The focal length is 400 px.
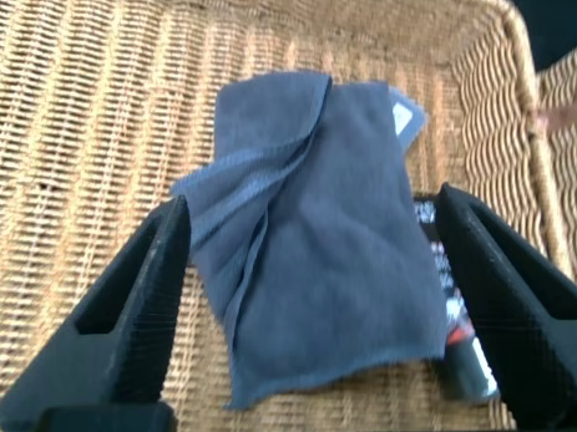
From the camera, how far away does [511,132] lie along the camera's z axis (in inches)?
10.15

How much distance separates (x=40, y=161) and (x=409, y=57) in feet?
0.867

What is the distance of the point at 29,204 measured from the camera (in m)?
0.210

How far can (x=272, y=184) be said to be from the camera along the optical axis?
204mm

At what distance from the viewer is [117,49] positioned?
0.824 ft

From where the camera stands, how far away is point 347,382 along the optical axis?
226 millimetres

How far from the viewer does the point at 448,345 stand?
0.207 metres

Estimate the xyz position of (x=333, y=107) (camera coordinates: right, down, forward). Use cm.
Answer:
(2.7, -6.4, 24.0)

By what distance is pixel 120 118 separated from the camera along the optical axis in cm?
23.9

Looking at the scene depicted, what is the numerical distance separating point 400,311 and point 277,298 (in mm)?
63

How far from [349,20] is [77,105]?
0.631 feet

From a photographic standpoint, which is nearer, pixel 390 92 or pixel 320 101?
pixel 320 101

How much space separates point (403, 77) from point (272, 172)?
0.161 m

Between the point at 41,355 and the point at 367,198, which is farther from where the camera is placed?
the point at 367,198

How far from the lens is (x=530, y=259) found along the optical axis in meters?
0.088

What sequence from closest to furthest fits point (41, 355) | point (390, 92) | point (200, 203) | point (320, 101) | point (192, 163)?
1. point (41, 355)
2. point (200, 203)
3. point (320, 101)
4. point (192, 163)
5. point (390, 92)

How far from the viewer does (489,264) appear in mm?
91

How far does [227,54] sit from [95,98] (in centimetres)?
9.1

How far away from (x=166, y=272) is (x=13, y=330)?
144 mm

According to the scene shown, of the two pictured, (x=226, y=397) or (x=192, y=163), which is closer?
(x=226, y=397)

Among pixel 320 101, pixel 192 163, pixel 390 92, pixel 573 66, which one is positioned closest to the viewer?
pixel 320 101

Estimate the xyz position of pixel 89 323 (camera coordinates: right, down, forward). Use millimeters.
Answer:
(-40, 22, 80)

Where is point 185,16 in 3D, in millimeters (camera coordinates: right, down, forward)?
(-70, -135, 271)
